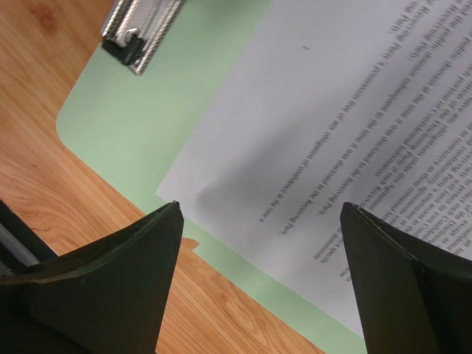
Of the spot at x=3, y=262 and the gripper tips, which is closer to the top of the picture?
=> The gripper tips are closer to the top edge than the spot at x=3, y=262.
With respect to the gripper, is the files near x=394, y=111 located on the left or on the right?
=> My answer: right.
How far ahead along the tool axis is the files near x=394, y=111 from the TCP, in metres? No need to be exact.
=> 0.04 m.
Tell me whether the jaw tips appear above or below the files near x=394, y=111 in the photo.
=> The jaw tips appear below the files near x=394, y=111 in the photo.
